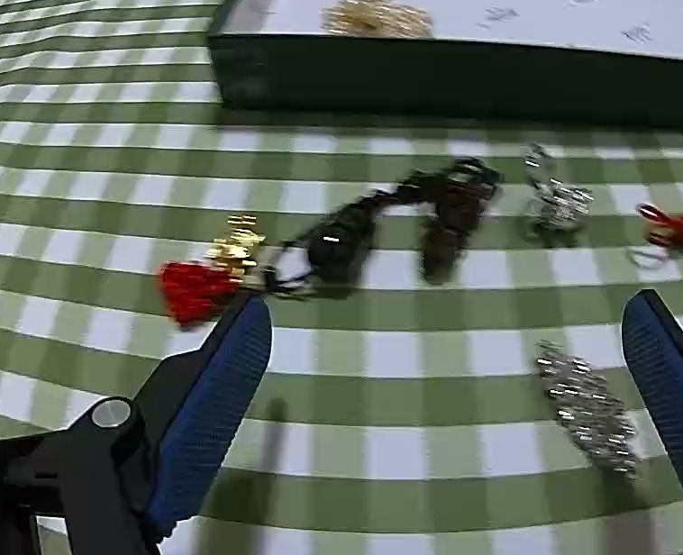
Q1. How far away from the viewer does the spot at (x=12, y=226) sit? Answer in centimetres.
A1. 19.0 centimetres

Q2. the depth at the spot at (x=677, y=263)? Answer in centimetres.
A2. 16.1 centimetres

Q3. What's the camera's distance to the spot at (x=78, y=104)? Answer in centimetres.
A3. 22.9 centimetres

